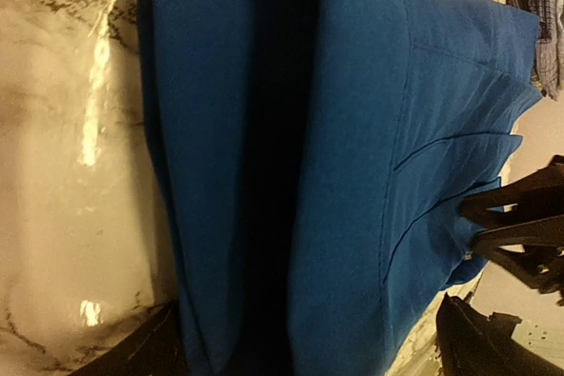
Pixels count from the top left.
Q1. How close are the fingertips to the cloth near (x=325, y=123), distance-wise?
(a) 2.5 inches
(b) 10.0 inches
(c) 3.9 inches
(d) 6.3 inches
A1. (a) 2.5 inches

